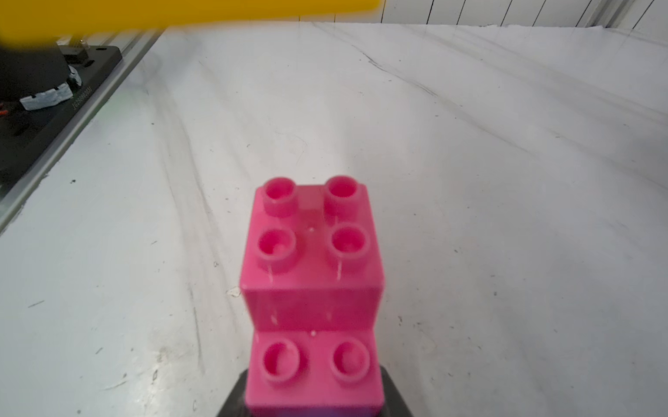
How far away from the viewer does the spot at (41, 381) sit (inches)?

4.2 in

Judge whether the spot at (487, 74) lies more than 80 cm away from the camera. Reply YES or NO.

NO

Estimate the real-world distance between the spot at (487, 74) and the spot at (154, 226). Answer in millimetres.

370 mm

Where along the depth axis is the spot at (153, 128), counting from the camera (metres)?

0.227 m

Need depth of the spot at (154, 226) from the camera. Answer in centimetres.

16.3 cm

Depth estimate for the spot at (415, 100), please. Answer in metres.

0.295 m

